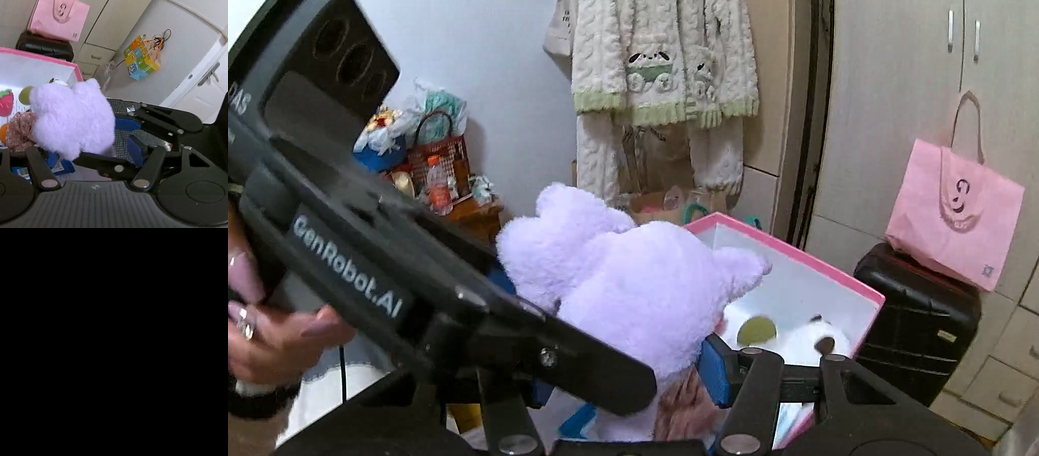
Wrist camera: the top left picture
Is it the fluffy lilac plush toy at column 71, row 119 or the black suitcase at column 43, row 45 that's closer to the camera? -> Closer: the fluffy lilac plush toy
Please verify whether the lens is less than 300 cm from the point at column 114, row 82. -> yes
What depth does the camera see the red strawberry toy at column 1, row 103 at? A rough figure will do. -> Looks like 25 cm.
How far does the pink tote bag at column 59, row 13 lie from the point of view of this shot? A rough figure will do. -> I'd say 72 cm.
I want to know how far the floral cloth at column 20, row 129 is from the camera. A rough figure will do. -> I'd say 23 cm.
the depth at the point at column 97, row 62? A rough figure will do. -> 135 cm, roughly.
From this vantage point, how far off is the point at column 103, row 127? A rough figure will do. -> I'd estimate 15 cm.
